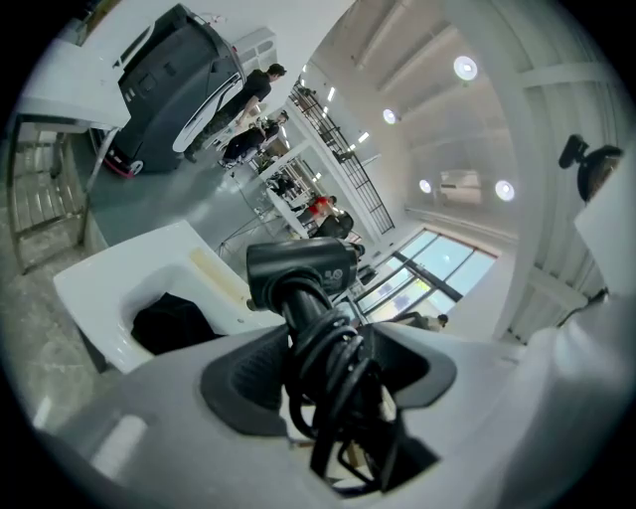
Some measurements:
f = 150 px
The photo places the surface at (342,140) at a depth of 17.4 feet.
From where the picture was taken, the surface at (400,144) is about 16.9 feet away.
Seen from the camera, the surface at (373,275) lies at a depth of 18.5 feet.
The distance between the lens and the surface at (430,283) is 13.9 feet.
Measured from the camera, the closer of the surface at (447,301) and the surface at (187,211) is the surface at (187,211).
